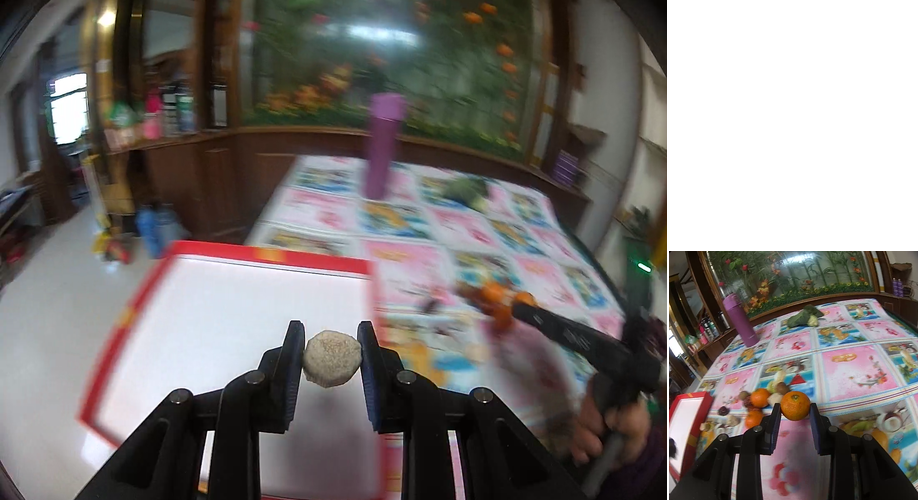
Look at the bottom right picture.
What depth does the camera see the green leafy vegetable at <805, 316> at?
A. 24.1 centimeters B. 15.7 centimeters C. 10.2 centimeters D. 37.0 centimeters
D
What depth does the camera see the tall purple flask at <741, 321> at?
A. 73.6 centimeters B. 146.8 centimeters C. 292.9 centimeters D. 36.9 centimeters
D
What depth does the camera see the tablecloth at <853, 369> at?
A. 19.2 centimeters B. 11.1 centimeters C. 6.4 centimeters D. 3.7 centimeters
A
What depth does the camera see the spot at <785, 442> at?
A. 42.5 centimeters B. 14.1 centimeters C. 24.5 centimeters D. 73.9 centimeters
B
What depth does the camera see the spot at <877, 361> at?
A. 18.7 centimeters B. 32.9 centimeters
A
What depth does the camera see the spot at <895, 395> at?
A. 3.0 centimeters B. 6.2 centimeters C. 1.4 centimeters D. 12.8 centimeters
D
